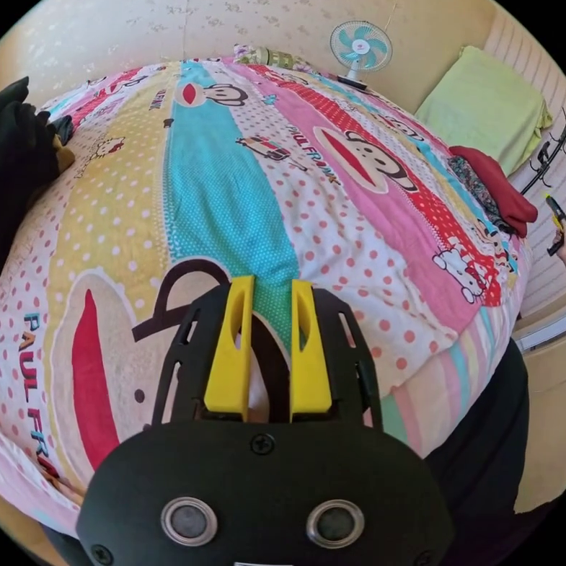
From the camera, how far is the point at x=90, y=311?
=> The depth is 12.2 cm.
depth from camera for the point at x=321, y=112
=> I'd say 47.2 cm.
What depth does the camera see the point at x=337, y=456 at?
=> It's roughly 4.2 cm from the lens.
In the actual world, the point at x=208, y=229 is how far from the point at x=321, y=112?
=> 56.7 cm
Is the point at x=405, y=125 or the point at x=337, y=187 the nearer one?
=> Going with the point at x=337, y=187.
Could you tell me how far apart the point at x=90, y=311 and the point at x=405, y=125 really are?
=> Straight line: 126.7 cm.
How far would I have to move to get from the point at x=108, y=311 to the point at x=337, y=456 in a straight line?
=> That's roughly 18.0 cm.
